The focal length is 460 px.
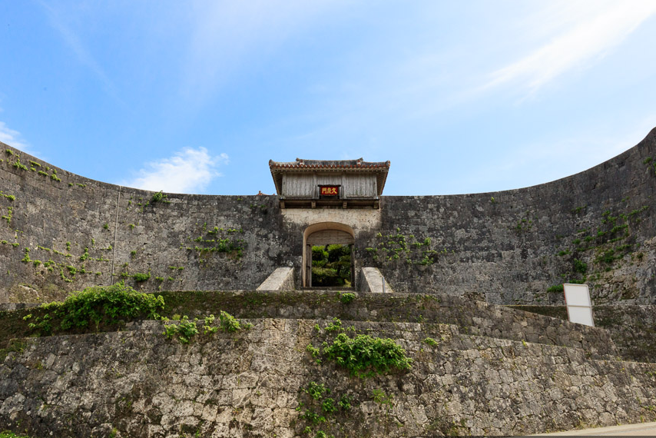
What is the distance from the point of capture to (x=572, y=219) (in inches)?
697

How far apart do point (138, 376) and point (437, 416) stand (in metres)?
4.90

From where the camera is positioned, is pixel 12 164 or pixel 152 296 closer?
pixel 152 296

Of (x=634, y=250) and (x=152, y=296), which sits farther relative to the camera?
(x=634, y=250)

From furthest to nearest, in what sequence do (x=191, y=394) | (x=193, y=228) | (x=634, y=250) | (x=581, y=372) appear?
(x=193, y=228) → (x=634, y=250) → (x=581, y=372) → (x=191, y=394)

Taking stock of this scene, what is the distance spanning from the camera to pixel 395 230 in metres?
18.7

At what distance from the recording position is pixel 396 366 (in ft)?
26.2

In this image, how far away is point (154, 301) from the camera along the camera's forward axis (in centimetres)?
846

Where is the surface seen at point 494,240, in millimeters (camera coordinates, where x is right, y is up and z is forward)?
(6583, -837, 18320)

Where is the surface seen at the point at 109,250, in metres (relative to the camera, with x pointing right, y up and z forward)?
(-8.19, -1.20, 17.22)

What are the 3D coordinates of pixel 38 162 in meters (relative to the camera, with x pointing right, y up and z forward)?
(-10.45, 2.04, 16.53)

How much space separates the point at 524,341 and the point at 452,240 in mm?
9626

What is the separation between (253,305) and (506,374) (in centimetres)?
479

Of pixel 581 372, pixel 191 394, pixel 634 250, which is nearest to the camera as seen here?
pixel 191 394

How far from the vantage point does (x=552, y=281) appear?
16932 mm

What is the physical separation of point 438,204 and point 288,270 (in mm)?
7033

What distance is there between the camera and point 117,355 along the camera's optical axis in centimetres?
769

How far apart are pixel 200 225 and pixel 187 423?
12.2 meters

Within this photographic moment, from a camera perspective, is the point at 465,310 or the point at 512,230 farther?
the point at 512,230

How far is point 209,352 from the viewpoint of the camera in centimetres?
779

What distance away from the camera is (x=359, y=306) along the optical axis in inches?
353

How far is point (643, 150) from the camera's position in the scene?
16203 mm

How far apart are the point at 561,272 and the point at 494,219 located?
3210mm
